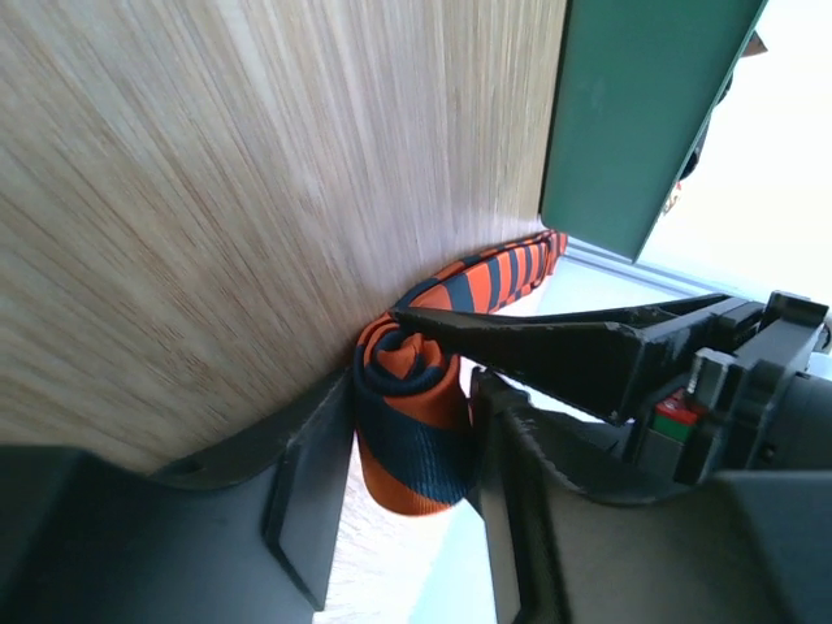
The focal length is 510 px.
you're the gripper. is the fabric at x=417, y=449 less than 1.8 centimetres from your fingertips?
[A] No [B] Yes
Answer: [A] No
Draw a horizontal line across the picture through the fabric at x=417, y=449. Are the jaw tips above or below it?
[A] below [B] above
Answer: [B] above
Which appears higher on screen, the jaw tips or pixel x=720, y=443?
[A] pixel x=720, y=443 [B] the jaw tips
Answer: [B] the jaw tips
